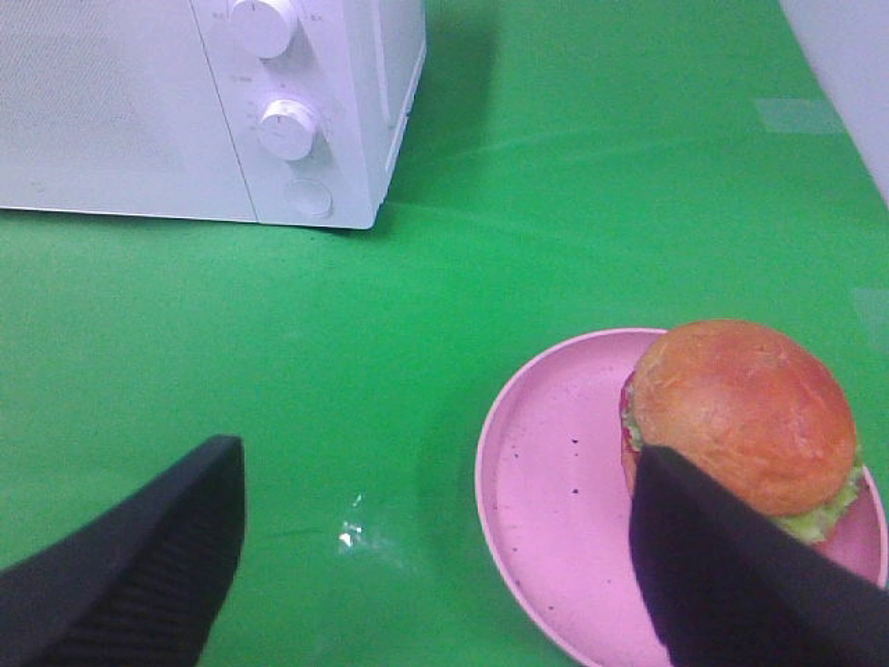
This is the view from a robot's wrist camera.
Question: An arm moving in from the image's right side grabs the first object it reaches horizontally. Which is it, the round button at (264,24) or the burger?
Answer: The burger.

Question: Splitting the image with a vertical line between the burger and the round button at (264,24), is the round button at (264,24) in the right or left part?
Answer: Left.

